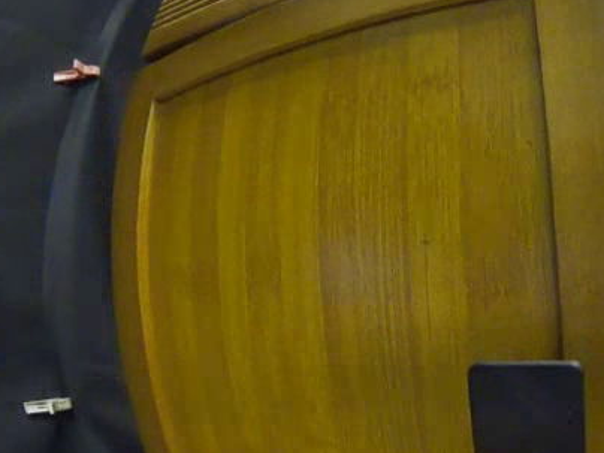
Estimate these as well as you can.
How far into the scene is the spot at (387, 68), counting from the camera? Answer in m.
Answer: Roughly 0.185 m
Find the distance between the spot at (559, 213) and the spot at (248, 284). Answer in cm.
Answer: Roughly 13.9 cm
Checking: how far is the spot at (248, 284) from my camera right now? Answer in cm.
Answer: Roughly 21.8 cm
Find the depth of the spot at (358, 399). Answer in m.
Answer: Roughly 0.178 m
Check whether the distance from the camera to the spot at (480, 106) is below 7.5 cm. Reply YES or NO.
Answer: NO
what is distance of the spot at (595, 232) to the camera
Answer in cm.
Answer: Roughly 12.6 cm
